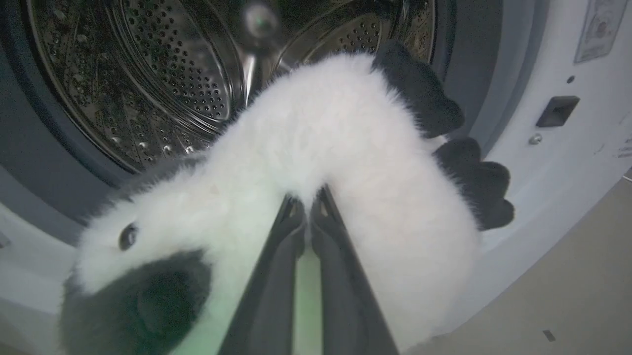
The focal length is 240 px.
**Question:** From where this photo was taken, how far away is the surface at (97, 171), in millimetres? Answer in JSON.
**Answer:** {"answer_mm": 204}

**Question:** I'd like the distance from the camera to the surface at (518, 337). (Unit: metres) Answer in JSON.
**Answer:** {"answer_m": 0.462}

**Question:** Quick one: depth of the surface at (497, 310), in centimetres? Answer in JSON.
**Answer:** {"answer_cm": 50.4}

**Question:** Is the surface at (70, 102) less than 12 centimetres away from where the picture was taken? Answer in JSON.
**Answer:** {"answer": false}

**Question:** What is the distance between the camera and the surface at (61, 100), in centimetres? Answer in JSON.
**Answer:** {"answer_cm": 18.1}

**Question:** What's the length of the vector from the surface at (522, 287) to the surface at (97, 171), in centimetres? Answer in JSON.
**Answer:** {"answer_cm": 80.0}

